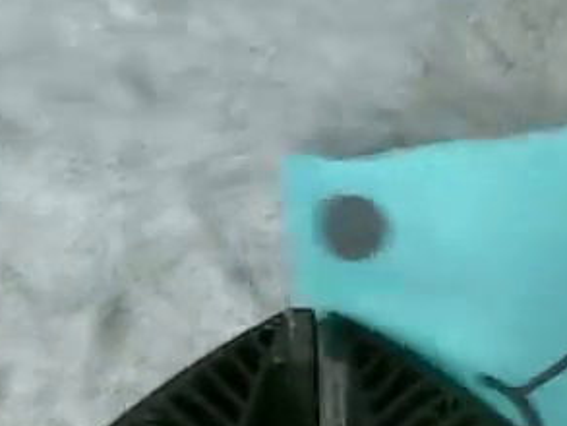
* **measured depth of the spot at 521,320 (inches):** 5.1
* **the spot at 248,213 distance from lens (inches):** 5.9
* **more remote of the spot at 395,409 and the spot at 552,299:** spot at 552,299
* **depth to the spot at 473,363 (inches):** 5.2
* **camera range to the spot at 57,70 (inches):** 5.8
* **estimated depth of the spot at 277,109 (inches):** 5.7
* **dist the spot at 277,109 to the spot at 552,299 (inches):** 2.1
